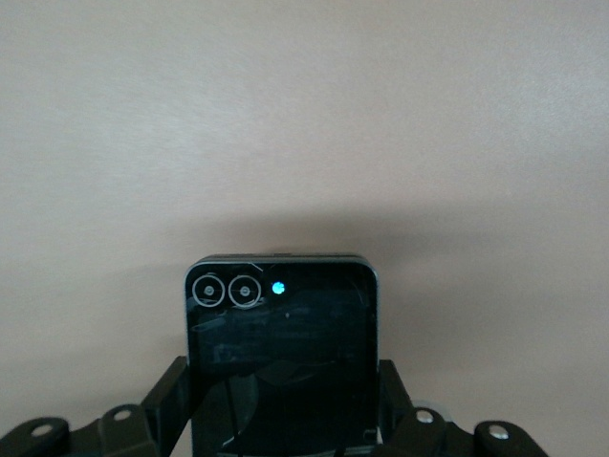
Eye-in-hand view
Let me know whether the surface at (119, 25) is farther from the camera than 11 in.
Answer: no
If I'm looking through this camera, how far away is the surface at (166, 92)? [inches] Round it.
Answer: 8 in
Find out if the surface at (381, 170) is farther than 3 in from the camera
Answer: yes
Let me know the depth of the surface at (569, 174). [inches] Round it.
Answer: 8 in
